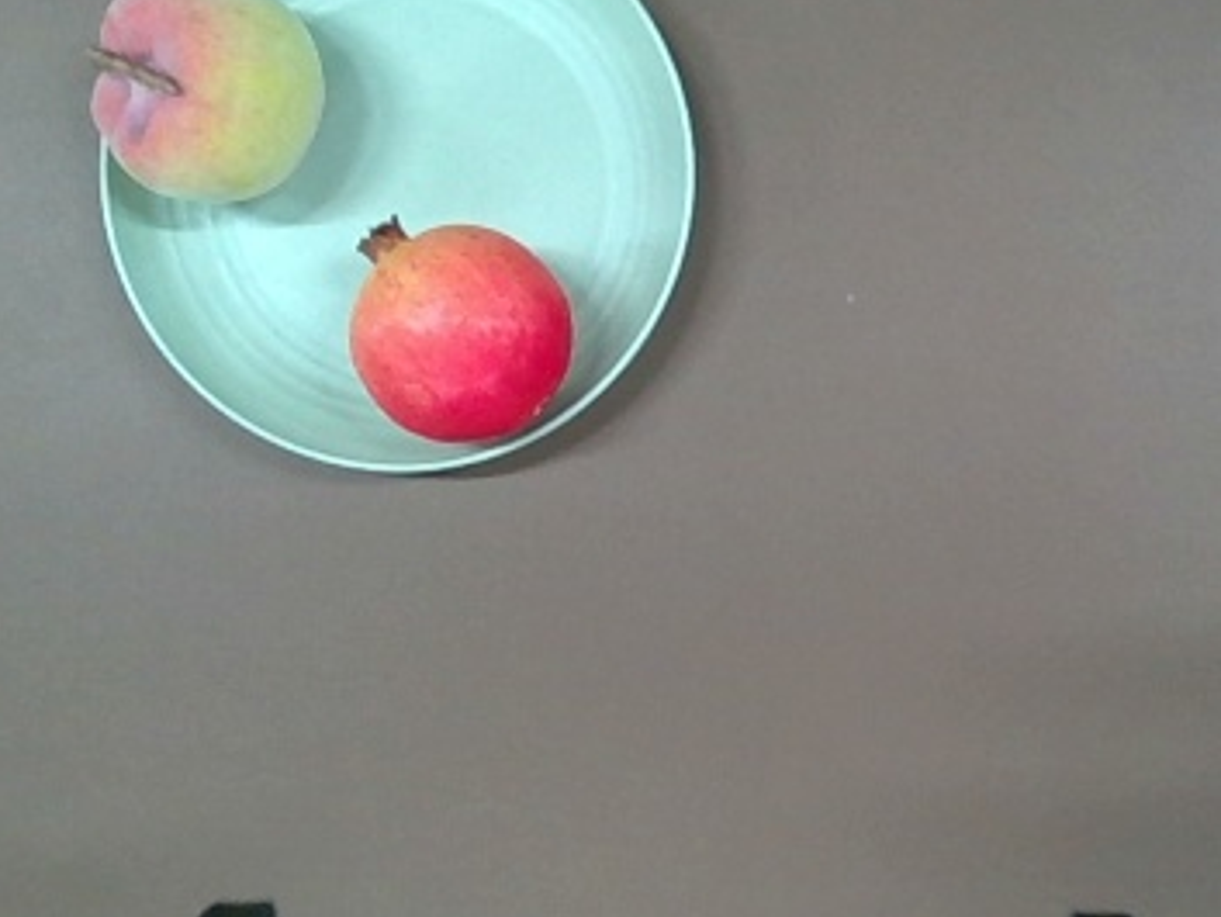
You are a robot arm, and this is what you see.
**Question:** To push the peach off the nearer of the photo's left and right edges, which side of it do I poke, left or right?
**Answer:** Right

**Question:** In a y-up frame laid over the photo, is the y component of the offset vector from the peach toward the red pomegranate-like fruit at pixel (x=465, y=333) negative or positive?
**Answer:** Negative

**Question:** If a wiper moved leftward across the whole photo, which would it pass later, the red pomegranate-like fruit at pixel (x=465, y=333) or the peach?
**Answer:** The peach

